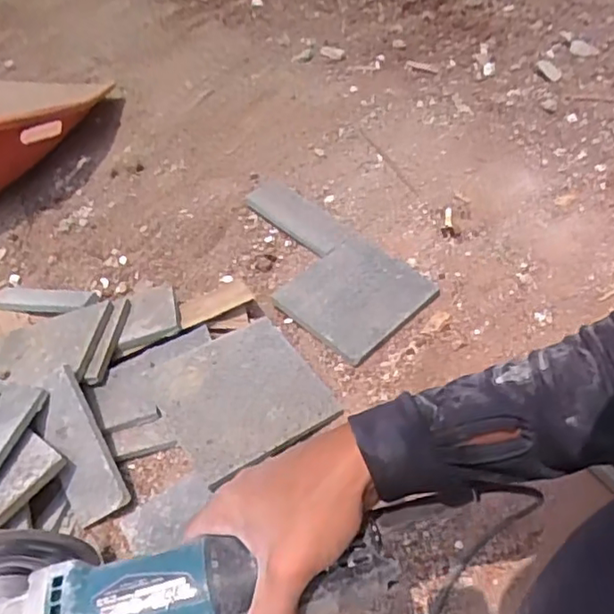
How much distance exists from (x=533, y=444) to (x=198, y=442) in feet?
1.193

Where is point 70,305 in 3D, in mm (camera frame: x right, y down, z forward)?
(-275, -2, 711)

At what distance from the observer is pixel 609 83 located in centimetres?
105.8

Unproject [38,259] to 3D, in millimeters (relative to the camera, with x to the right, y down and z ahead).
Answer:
(-364, -65, 831)

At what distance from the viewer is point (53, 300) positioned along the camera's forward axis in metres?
0.723

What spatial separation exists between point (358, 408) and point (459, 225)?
0.982 ft

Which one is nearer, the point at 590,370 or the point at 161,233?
the point at 590,370

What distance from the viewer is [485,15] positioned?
3.956 feet

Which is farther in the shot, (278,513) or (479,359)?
(479,359)

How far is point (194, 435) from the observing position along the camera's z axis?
0.606 m

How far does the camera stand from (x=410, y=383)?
0.648 meters

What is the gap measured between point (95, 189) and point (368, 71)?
0.503 meters

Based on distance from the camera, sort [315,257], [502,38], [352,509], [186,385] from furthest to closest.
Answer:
1. [502,38]
2. [315,257]
3. [186,385]
4. [352,509]

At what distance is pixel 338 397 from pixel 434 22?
88.5 cm

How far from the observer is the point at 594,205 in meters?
0.843

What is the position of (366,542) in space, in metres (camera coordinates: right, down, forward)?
(0.032, 0.129, 0.335)

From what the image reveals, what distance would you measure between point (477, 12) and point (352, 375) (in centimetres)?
90.0

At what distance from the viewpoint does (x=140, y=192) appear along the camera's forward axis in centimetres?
90.8

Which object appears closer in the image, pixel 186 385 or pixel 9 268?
pixel 186 385

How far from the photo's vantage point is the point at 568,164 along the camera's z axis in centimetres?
90.2

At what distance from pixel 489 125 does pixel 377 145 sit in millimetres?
188

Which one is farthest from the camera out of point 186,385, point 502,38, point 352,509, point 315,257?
point 502,38

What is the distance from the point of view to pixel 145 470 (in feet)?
2.066
